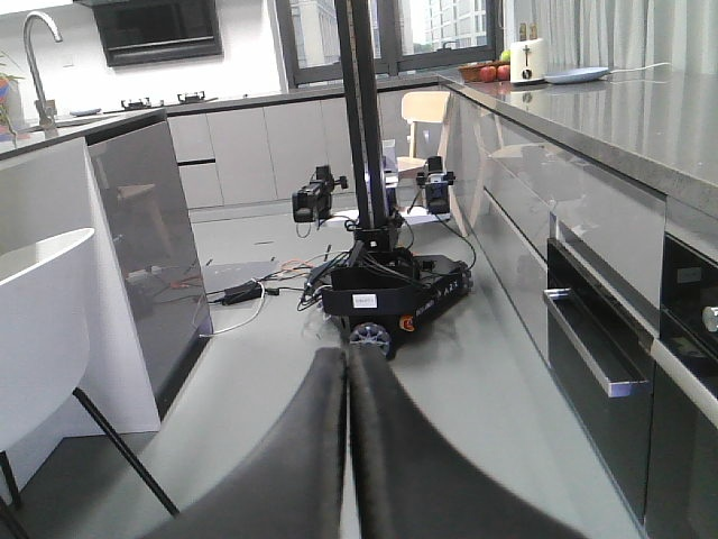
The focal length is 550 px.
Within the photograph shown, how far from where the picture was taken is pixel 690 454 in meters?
0.834

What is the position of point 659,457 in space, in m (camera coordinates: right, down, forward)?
(0.532, 0.358, 0.952)

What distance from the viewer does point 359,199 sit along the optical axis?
2.118 m

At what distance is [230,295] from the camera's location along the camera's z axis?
104.06 inches

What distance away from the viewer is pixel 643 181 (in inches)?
32.67

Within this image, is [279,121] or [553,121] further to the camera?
[279,121]

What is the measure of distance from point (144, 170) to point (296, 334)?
86.2 centimetres

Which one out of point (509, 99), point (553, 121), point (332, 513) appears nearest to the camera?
point (332, 513)

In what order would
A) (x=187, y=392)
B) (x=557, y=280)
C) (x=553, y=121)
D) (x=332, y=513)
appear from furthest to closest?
(x=187, y=392) → (x=557, y=280) → (x=553, y=121) → (x=332, y=513)

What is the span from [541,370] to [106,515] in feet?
4.346

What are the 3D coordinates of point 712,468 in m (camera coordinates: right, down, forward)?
(0.506, 0.306, 0.769)

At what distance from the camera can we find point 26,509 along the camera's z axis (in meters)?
1.494

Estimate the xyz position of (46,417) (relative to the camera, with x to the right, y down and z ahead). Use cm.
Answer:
(-55.1, 31.4, 103.4)

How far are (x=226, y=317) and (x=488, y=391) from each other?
123.3 cm

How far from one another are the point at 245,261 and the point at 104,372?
4.987ft

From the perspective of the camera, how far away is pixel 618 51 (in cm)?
239.8

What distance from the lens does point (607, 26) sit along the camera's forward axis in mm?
2497

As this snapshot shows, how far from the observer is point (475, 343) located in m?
2.004

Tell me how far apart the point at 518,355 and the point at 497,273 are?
20.71 inches

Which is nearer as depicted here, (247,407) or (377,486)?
(377,486)

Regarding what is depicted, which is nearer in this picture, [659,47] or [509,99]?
[509,99]

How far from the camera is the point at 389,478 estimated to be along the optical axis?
7.0 centimetres

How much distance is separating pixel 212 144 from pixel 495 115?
247.9cm
